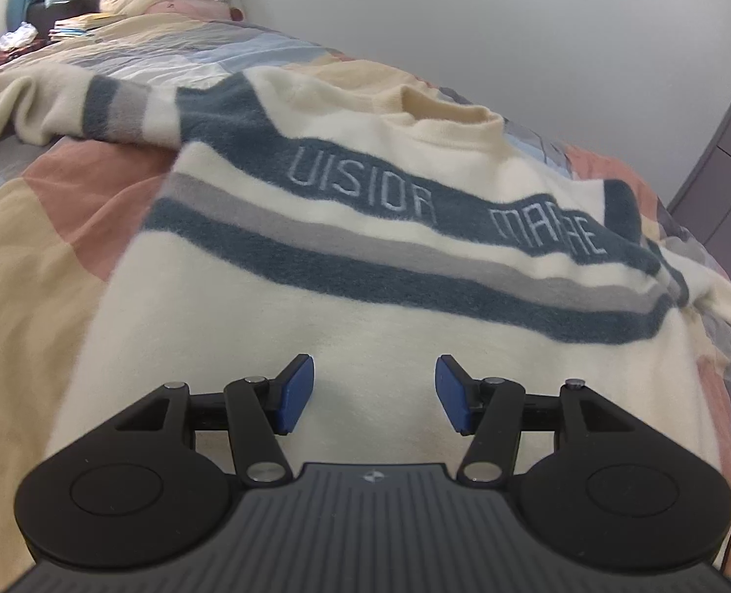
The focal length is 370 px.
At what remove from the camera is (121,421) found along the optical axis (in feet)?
0.238

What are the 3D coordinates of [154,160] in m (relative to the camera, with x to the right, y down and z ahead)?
(-0.169, -0.105, 0.244)

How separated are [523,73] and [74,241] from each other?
1.667 m

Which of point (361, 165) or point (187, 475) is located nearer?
point (187, 475)

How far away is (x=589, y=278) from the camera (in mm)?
281

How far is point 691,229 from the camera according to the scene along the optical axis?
3.965 ft

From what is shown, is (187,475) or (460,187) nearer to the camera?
(187,475)

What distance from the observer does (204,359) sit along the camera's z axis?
14.6 centimetres

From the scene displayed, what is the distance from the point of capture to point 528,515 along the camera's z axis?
0.158ft

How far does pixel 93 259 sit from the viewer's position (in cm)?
17.6

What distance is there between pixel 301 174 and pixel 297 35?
1645 mm

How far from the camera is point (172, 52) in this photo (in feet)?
1.411

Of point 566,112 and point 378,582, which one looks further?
point 566,112

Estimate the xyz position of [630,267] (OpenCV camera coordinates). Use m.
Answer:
(0.271, -0.026, 0.306)

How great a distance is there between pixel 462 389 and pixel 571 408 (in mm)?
36

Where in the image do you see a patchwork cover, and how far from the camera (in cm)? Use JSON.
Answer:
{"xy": [72, 200], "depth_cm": 18.3}

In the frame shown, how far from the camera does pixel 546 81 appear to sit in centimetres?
125.3

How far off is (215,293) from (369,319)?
8.0cm

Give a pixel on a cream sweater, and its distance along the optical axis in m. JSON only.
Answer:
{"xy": [326, 342], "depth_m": 0.176}
